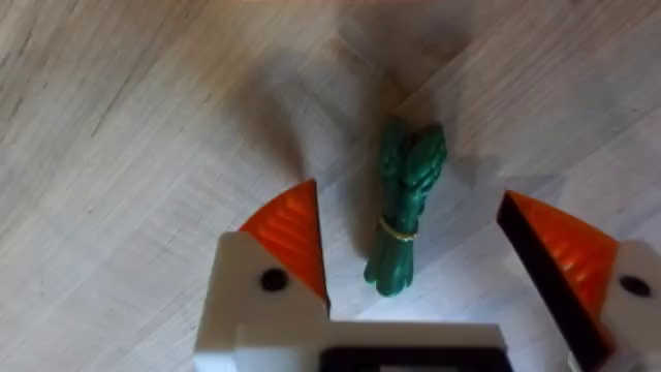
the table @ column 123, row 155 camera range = 7.3 inches.
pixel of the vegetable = column 406, row 207
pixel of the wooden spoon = No wooden spoon in view.
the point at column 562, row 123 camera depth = 7.5 inches.
